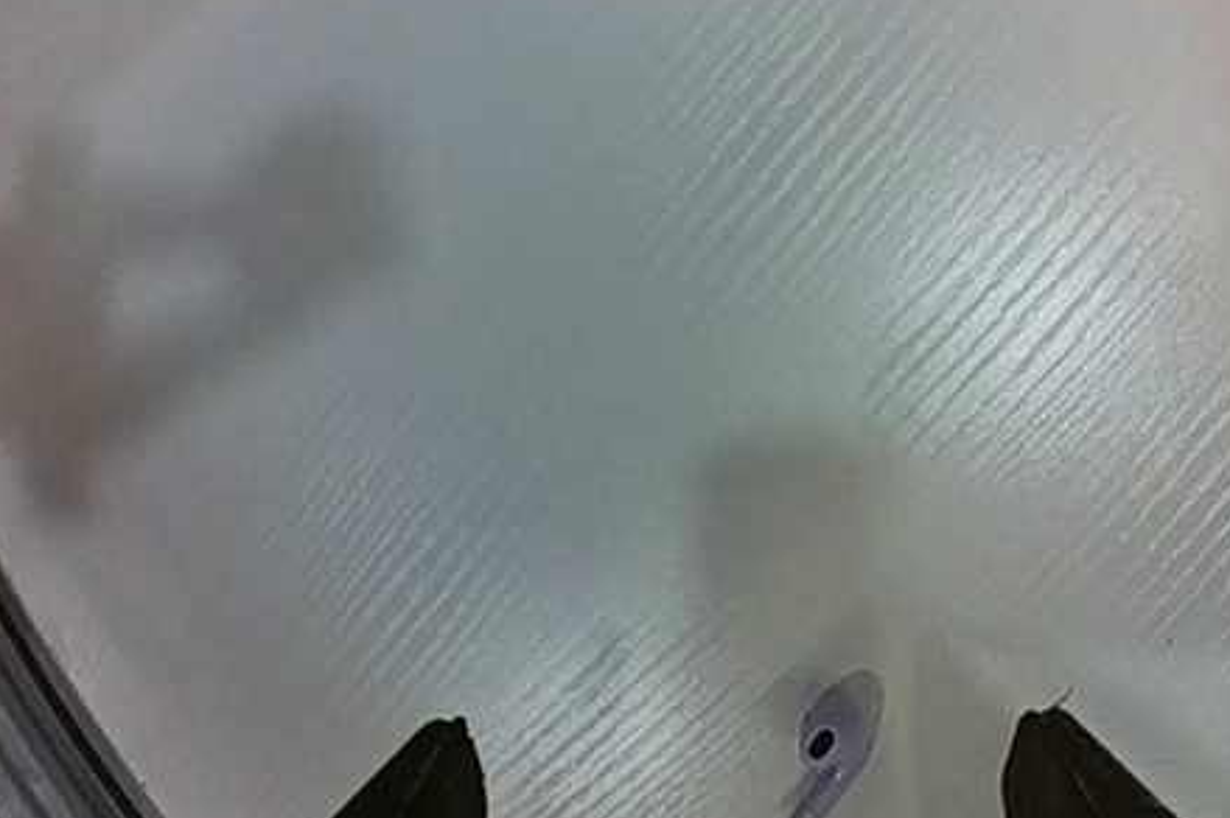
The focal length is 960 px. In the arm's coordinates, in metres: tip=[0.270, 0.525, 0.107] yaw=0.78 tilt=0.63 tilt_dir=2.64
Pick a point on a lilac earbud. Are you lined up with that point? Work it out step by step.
Lilac earbud: at (836, 740)
Where the gripper would land if lowered straight down: (836, 612)
Offset right in the picture ≈ 0.000 m
Offset up in the picture ≈ -0.028 m
Picture right, in the arm's axes = (cos(yaw), sin(yaw)) = (cos(0.78), sin(0.78)) = (0.711, 0.703)
Picture up, in the arm's axes = (-sin(yaw), cos(yaw)) = (-0.703, 0.711)
Move = offset right * picture right + offset up * picture up = 0.000 * (0.711, 0.703) + (-0.028) * (-0.703, 0.711) = (0.020, -0.020) m
New position = tip + move = (0.270, 0.525) + (0.020, -0.020) = (0.290, 0.505) m
Distance to move = sqrt(0.020^2 + (-0.020)^2) = 0.028 m
Lined up (within 0.02 m)? 0.028 >= 0.02, so no
